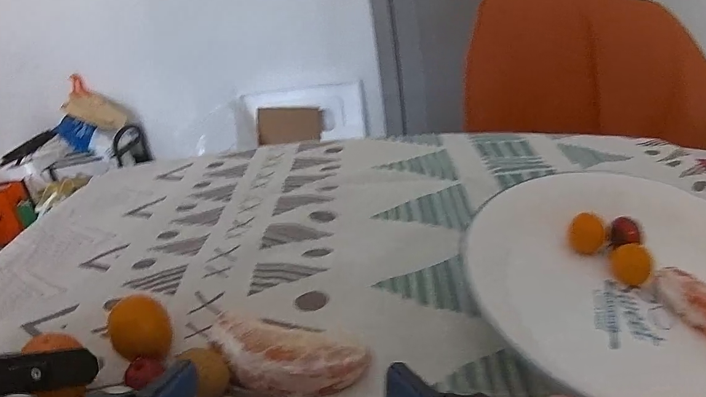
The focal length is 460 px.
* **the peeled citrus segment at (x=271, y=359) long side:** 0.072 metres
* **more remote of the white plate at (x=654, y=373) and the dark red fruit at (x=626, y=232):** the dark red fruit
